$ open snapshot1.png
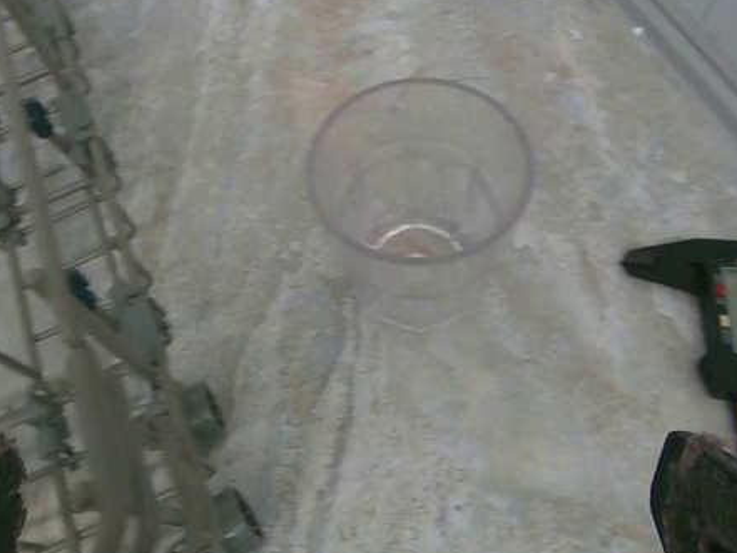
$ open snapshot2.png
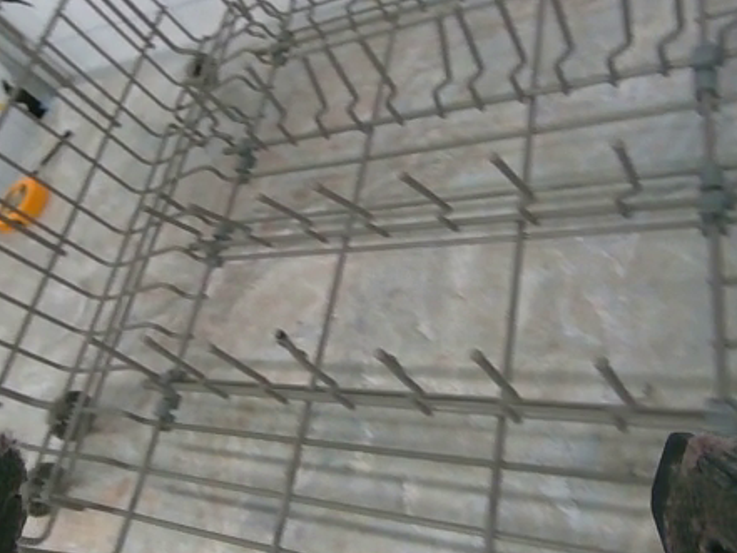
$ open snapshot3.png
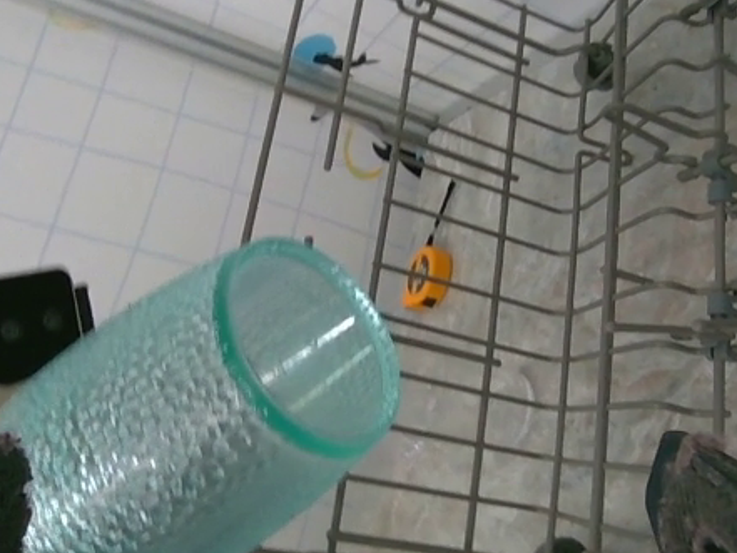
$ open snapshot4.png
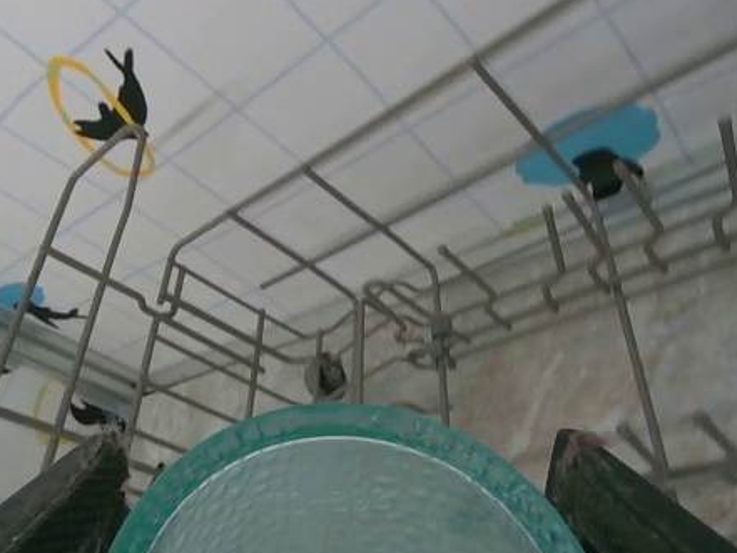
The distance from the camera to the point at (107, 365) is 0.721 metres.
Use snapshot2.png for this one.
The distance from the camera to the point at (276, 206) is 0.480 metres.
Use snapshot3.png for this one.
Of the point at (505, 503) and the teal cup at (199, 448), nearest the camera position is the teal cup at (199, 448).
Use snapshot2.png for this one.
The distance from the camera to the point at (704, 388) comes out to 0.308 metres.
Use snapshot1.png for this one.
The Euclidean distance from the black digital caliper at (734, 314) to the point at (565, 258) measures 0.073 metres.
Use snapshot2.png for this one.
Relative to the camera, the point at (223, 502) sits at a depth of 0.399 metres.
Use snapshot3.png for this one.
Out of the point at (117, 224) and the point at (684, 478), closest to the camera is the point at (684, 478).
